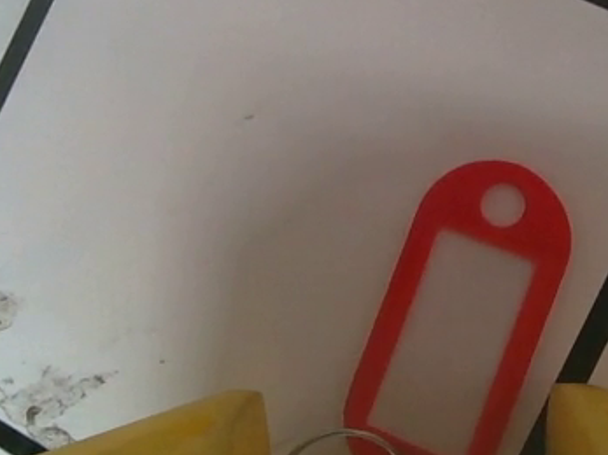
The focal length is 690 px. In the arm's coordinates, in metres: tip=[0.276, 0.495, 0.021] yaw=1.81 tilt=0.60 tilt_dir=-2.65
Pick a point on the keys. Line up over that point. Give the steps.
Keys: at (461, 328)
Spot straight below the gripper: (411, 414)
Error right in the image ≈ 0.007 m
Error up in the image ≈ 0.013 m
Image right, in the arm's axes = (cos(yaw), sin(yaw)) = (cos(1.81), sin(1.81)) = (-0.237, 0.972)
Image up, in the arm's axes = (-sin(yaw), cos(yaw)) = (-0.972, -0.237)
Move = error right · image right + error up · image up = 0.007 · (-0.237, 0.972) + 0.013 · (-0.972, -0.237) = (-0.014, 0.004) m
Target = tip + move = (0.276, 0.495) + (-0.014, 0.004) = (0.262, 0.499) m
Distance to move = √((-0.014)² + 0.004²) = 0.015 m
Lined up before the move (within 0.02 m)? 0.015 < 0.02, so yes
